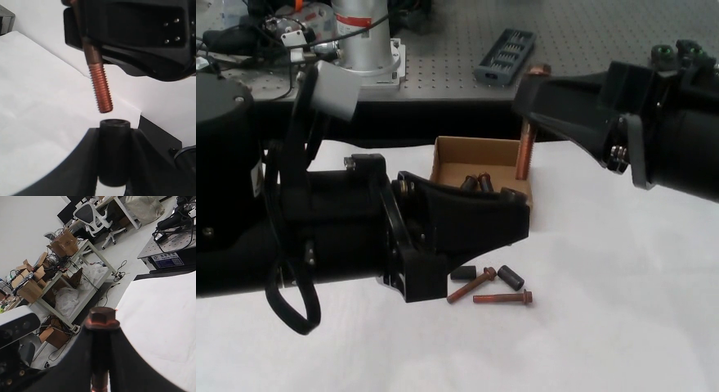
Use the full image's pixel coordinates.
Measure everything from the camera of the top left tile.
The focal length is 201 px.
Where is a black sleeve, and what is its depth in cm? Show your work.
Position in the image: (113, 153)
Edges: (113, 186), (115, 119)
Size in pixels = sqrt((115 - 113)^2 + (186 - 119)^2) = 67 px
Real size ≈ 3.4 cm
Distance from the camera = focal length * real size / size in pixels = 201 * 3.4 / 67 = 10.2 cm
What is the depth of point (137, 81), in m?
0.694
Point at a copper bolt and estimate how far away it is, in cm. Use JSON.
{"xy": [101, 87], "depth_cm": 10.7}
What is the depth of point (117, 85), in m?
0.725
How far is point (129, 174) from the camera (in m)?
0.108
